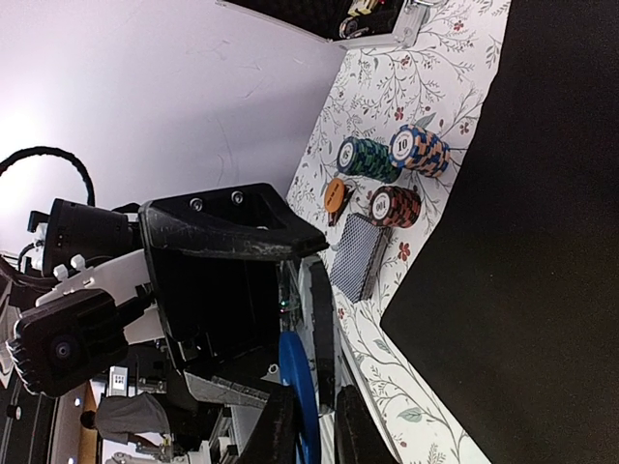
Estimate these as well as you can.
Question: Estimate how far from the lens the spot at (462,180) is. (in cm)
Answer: 25.7

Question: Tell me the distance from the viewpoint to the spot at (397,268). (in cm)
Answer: 32.4

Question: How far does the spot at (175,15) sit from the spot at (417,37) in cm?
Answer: 40.8

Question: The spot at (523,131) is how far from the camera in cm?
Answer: 20.6

